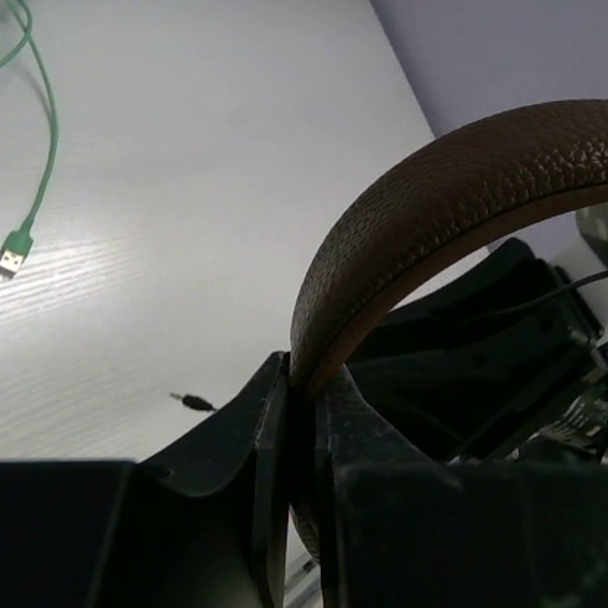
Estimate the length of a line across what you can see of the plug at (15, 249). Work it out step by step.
Actual span ≈ 3.2 cm
Opposite edges: (3, 274), (25, 231)
Span in the image = √((25 − 3)² + (274 − 231)²) = 48 px
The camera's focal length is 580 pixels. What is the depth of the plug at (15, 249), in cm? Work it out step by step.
Distance = focal length × actual span / span in the image = 580 × 3.2 / 48 = 38.7 cm
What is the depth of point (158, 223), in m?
0.46
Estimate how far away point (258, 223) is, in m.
0.53
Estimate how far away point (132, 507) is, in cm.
3.8
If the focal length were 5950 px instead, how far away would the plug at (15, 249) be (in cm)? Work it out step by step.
Distance = focal length × actual span / span in the image = 5950 × 3.2 / 48 = 396.7 cm
